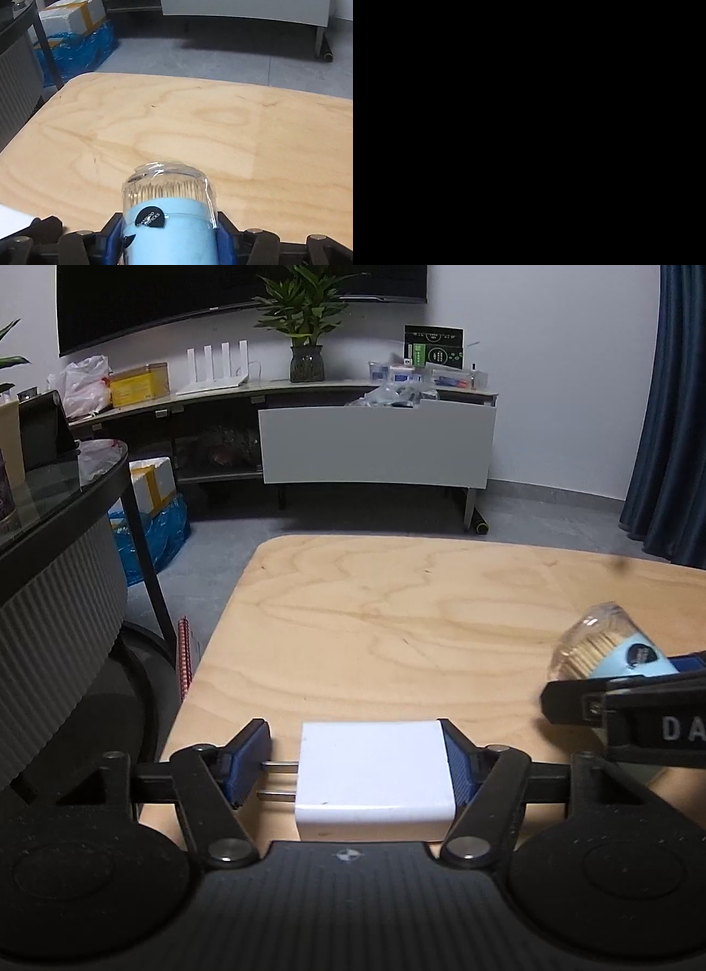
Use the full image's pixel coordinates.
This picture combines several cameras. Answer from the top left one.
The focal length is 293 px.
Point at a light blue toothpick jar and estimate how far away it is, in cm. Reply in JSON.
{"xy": [170, 250], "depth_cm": 10.4}
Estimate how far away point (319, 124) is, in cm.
21.8
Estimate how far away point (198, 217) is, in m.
0.118
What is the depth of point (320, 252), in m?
0.076
